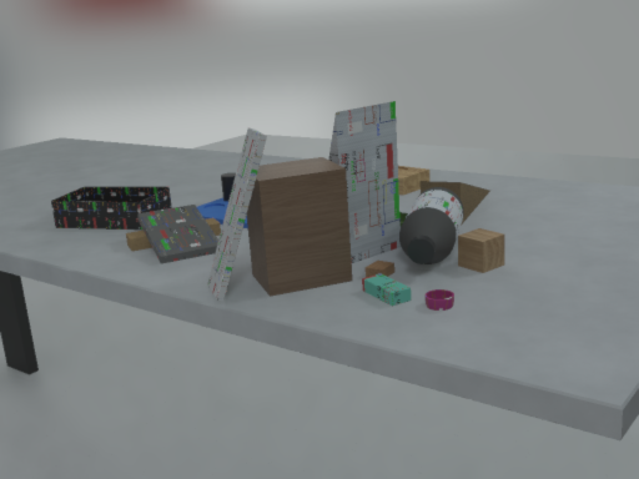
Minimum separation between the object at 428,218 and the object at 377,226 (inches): 0.4 in
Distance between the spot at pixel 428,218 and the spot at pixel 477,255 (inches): 2.7 in
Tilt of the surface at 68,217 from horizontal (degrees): 90°
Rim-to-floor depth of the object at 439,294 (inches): 0.4 in
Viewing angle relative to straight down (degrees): 73°
